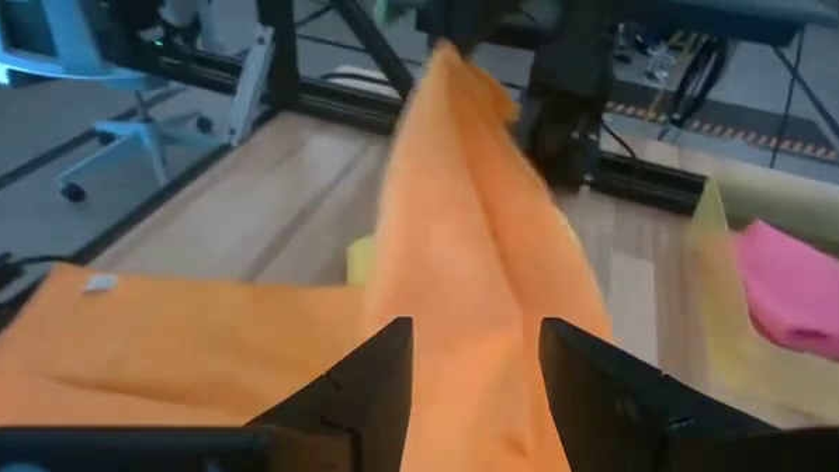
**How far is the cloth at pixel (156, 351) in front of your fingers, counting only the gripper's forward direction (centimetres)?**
19.3 cm

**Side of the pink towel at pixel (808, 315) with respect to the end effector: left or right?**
Right

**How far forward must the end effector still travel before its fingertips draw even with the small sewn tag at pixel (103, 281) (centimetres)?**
24.9 cm

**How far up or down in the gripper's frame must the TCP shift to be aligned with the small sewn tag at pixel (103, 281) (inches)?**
3.8 in down

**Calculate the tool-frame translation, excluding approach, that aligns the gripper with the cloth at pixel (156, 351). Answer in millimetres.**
217 mm left, then 129 mm down

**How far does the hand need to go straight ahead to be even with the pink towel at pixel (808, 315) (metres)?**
0.259 m

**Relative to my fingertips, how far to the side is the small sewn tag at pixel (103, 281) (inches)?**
11.3 in left

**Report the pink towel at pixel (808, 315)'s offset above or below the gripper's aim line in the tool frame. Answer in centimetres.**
13.3 cm down

